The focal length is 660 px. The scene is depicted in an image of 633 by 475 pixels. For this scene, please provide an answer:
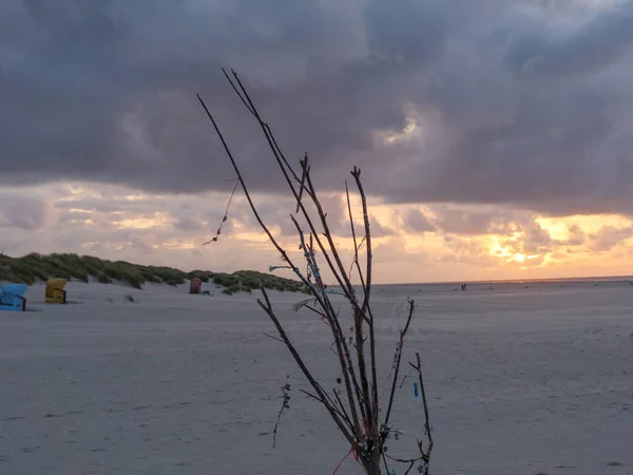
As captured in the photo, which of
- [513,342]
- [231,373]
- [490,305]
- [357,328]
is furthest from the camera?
[490,305]

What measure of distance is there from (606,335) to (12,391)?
35.9 ft

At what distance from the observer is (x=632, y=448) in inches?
242

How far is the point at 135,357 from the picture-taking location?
1079 cm

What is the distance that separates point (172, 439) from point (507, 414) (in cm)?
372

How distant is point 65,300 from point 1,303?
295 centimetres

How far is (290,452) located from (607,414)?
3.71 metres

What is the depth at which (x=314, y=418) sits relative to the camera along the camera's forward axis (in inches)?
289

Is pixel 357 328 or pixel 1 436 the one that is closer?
pixel 357 328

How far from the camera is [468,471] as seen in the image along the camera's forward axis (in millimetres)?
5586

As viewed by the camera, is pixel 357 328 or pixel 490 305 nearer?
pixel 357 328

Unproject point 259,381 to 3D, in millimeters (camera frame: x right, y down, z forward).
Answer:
(-811, 2031, 9281)

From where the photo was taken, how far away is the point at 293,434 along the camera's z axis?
267 inches

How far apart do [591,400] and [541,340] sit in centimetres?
482

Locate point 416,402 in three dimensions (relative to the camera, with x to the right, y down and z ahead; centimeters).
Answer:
(123, 204, 815)

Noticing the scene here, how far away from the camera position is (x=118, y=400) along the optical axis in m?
8.05

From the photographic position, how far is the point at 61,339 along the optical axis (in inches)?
493

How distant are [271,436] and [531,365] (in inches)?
210

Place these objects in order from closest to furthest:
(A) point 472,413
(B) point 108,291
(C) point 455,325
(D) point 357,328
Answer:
(D) point 357,328 < (A) point 472,413 < (C) point 455,325 < (B) point 108,291

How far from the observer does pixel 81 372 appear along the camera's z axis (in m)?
9.52

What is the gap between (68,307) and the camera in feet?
55.6

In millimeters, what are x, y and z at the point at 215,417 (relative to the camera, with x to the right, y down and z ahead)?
(-1130, 2017, 7379)

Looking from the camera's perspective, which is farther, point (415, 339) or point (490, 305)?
point (490, 305)
